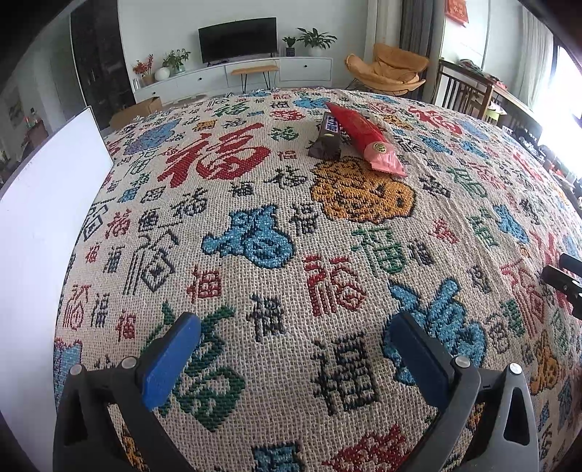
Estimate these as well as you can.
The woven cloth at 255,225 is at a depth of 14.9 cm.
Measured from the camera, the dark brown chocolate bar at 327,140 is 18.9 cm away.
Along the depth axis, the long red snack packet at 366,137 lies beyond the surface at 148,231 by 3.8 cm.
The surface at 403,330 is at a depth of 9.0 cm.
The z-distance from the camera to the surface at 210,166 is 19.6 cm.
